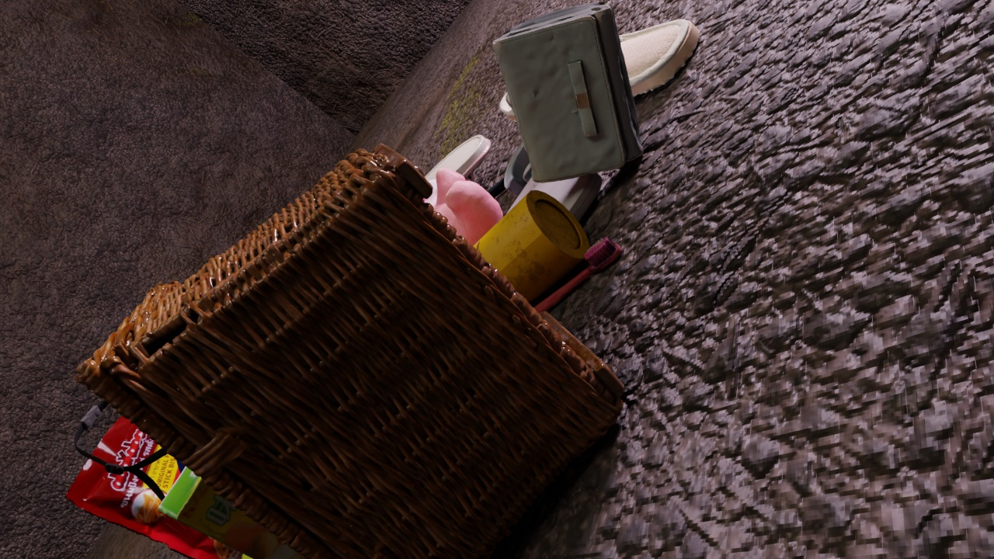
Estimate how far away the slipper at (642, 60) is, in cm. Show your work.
Edges: (500, 100), (696, 45)
True span parallel to the image plane ≈ 21.3 cm
Apparent span = sqrt((696 - 500)^2 + (100 - 45)^2) = 204 px
Focal length ≈ 710 px
Depth = focal length * true span / apparent span = 710 * 21.3 / 204 = 74.1 cm
